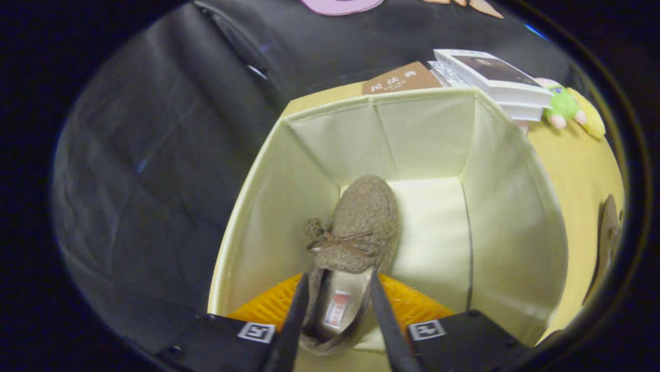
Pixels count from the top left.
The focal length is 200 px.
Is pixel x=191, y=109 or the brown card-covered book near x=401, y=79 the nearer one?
That would be the brown card-covered book near x=401, y=79.

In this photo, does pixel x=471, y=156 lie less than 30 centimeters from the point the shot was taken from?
yes

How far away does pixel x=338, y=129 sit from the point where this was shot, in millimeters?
Depth: 195 millimeters.

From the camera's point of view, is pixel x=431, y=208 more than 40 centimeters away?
no

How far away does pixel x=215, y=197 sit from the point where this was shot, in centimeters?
Pixel x=215, y=197 sits about 56.9 centimeters away.

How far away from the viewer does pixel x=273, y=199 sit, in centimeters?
Its depth is about 16.8 centimeters.

